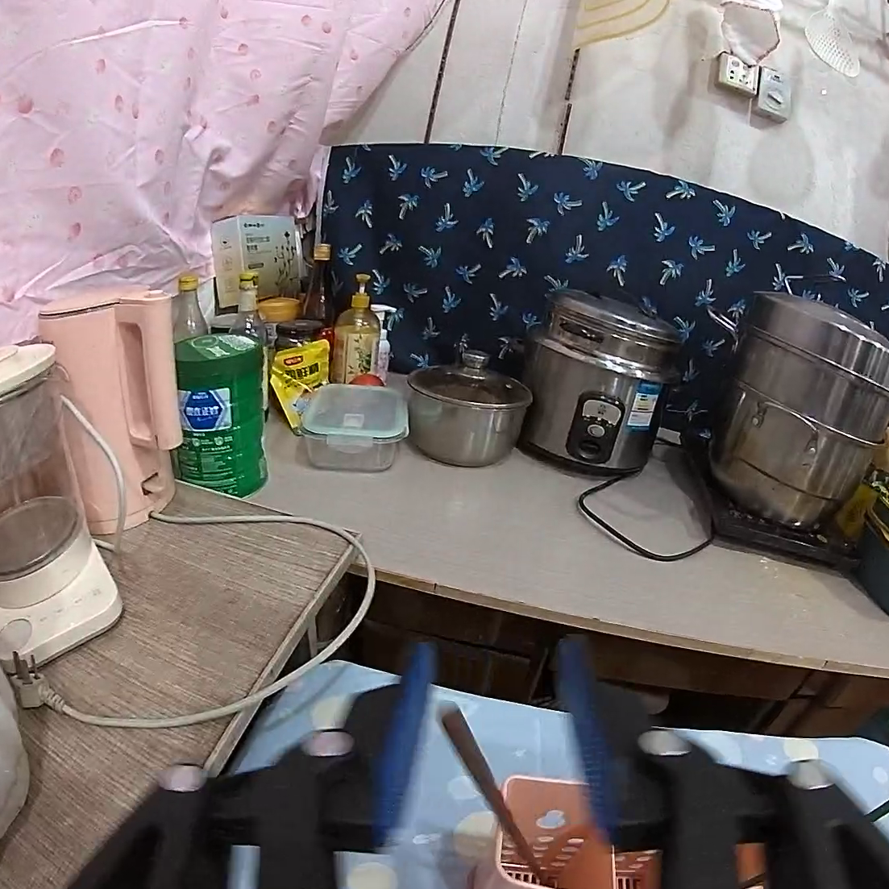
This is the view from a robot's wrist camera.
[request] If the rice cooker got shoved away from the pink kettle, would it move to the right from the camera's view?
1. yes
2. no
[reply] 1
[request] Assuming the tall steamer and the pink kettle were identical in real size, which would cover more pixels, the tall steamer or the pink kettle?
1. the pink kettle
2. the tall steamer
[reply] 1
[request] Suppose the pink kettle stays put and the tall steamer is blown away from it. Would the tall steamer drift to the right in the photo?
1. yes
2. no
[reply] 1
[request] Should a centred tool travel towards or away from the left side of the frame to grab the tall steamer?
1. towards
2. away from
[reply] 2
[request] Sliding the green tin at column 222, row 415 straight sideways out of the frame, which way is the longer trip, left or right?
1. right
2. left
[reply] 1
